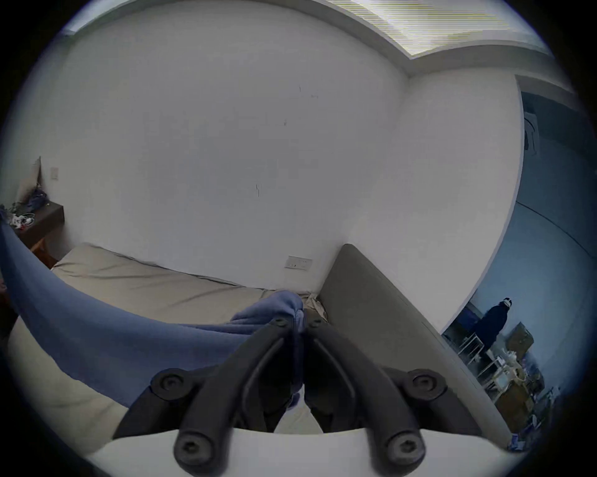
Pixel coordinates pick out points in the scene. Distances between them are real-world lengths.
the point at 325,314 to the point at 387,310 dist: 51.8 cm
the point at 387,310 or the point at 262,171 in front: the point at 387,310
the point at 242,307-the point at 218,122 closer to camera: the point at 218,122
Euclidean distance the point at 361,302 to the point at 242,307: 67.6 cm
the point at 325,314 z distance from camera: 111.6 cm
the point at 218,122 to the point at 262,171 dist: 35.8 cm
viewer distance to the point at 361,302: 86.1 cm
